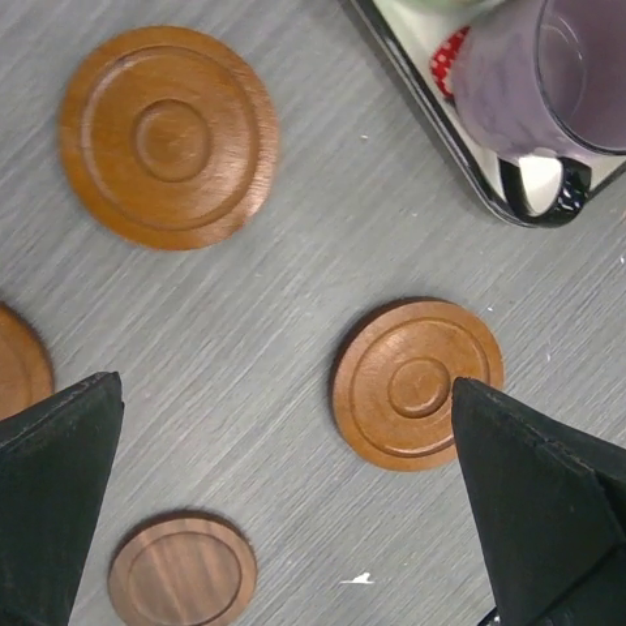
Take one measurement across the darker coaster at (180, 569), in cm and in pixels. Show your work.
True size ≈ 8.8 cm
Edge pixels: (110, 567), (256, 567)
Size in the image = 256 − 110 = 146 px
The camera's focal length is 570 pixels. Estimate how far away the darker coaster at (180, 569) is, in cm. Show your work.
Depth = focal length × true size / size in the image = 570 × 8.8 / 146 = 34.4 cm
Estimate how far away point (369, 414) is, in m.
0.337
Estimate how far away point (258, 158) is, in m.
0.293
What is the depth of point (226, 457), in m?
0.338
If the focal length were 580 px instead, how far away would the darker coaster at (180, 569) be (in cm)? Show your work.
Depth = focal length × true size / size in the image = 580 × 8.8 / 146 = 35.0 cm
